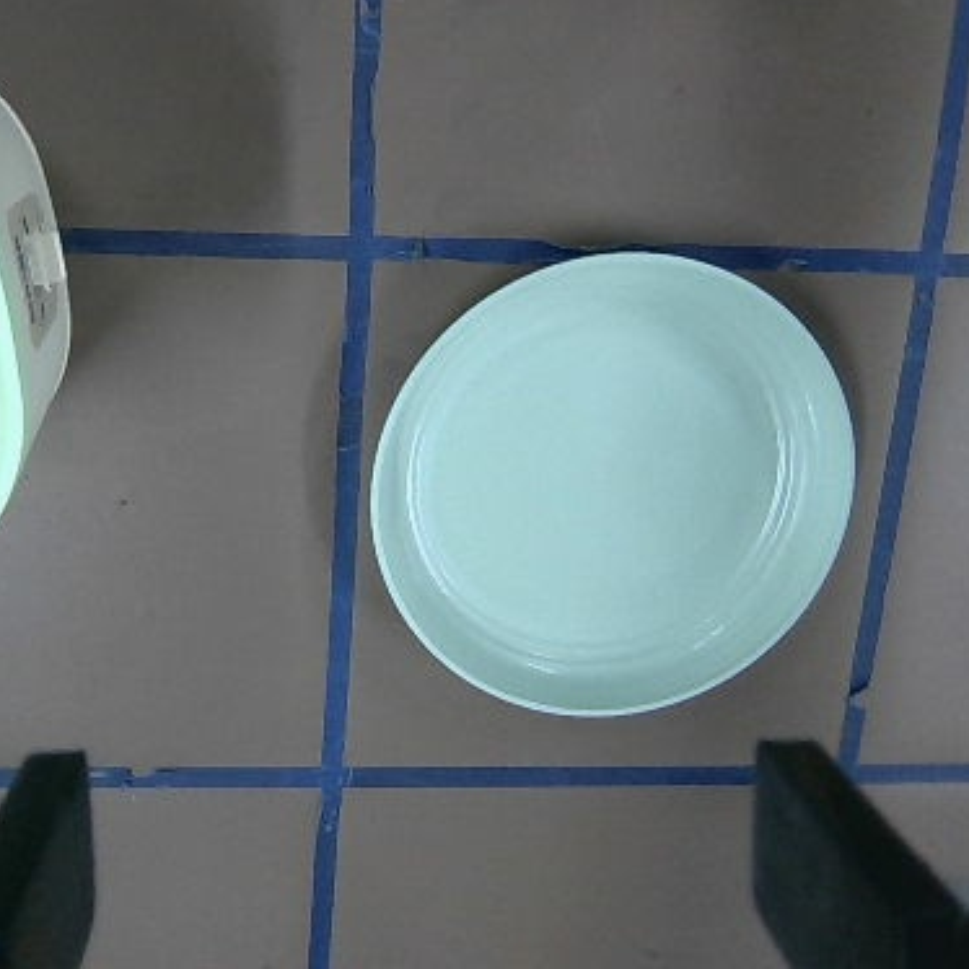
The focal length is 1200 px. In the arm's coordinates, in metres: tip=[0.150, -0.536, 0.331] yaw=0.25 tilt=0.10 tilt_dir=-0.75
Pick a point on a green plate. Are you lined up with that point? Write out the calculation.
Green plate: at (617, 462)
Spot straight below the gripper: (312, 342)
Offset right in the image ≈ 0.128 m
Offset up in the image ≈ -0.054 m
Image right, in the arm's axes = (cos(yaw), sin(yaw)) = (cos(0.25), sin(0.25)) = (0.969, 0.247)
Image up, in the arm's axes = (-sin(yaw), cos(yaw)) = (-0.247, 0.969)
Move = offset right · image right + offset up · image up = 0.128 · (0.969, 0.247) + (-0.054) · (-0.247, 0.969) = (0.137, -0.021) m
New position = tip + move = (0.150, -0.536) + (0.137, -0.021) = (0.287, -0.557) m
Distance to move = √(0.137² + (-0.021)²) = 0.139 m
Lined up (within 0.02 m)? 0.139 ≥ 0.02, so no
